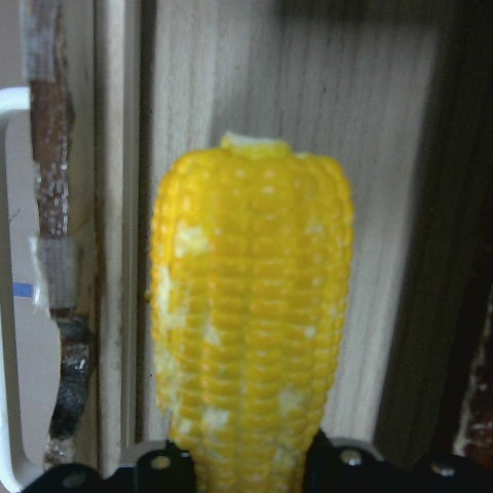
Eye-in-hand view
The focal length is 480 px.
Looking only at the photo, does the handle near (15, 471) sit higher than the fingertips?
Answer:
No
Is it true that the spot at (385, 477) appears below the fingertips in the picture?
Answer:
Yes
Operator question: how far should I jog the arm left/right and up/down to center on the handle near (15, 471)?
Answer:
Left by 91 mm / down by 42 mm
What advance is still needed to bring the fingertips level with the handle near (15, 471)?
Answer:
37 mm
